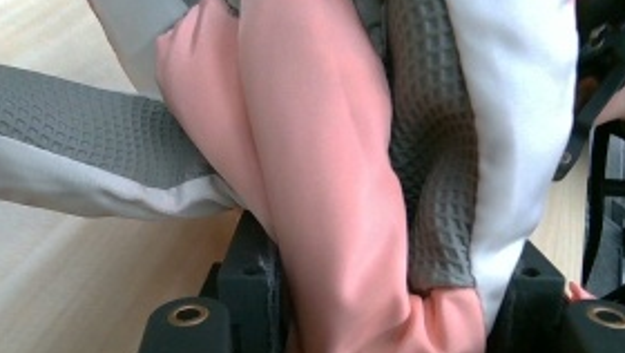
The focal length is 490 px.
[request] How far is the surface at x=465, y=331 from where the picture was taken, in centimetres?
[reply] 6.9
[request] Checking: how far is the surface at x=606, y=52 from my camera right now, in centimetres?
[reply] 21.0
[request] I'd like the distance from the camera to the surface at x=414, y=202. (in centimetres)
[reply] 7.7
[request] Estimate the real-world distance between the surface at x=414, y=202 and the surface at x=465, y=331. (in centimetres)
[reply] 2.1
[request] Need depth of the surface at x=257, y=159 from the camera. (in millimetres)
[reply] 78
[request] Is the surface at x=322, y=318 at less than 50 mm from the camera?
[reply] no
